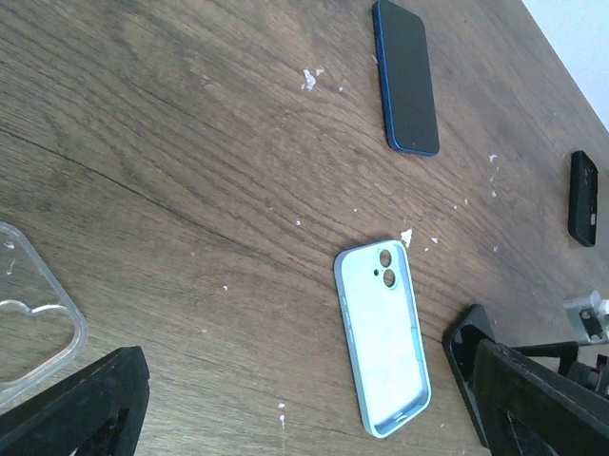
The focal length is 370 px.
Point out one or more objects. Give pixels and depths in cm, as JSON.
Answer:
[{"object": "case", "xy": [385, 347], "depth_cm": 31.6}]

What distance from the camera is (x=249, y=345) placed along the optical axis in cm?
24.6

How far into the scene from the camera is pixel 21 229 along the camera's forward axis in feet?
0.593

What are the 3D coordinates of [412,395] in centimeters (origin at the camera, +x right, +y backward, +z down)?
(9.3, -32.9, 14.6)

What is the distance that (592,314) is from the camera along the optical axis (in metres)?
0.305

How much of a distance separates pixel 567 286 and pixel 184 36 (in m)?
0.600

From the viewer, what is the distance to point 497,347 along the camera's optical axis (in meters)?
0.086

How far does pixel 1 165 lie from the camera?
178 millimetres

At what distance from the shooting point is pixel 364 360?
30.1cm

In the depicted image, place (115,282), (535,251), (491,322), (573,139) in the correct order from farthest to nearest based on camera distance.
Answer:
1. (573,139)
2. (535,251)
3. (491,322)
4. (115,282)

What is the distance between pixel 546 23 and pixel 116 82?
0.644 metres

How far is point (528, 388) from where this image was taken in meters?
0.071

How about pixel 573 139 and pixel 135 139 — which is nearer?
pixel 135 139

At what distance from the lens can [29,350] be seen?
0.177 meters

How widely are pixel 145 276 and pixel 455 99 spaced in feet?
1.223

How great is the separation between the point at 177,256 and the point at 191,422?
0.100 m

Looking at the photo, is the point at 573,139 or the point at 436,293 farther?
the point at 573,139

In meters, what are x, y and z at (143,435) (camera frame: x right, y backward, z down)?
(-0.092, -0.204, 0.113)
